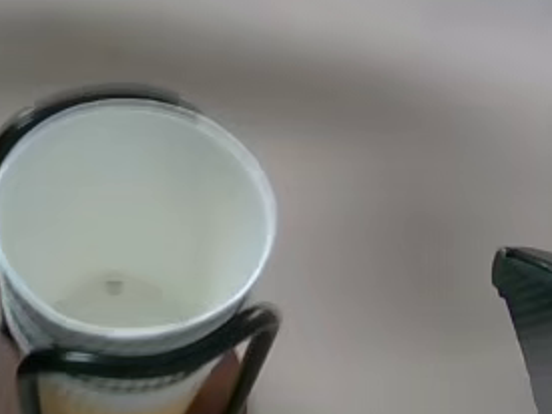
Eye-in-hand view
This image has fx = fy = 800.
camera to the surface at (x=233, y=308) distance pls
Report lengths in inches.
8.1 inches

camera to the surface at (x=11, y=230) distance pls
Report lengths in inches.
8.0 inches

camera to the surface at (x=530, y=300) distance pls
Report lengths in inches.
4.0 inches

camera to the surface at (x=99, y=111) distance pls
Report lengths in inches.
8.3 inches

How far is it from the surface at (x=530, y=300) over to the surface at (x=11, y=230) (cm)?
14.4 centimeters

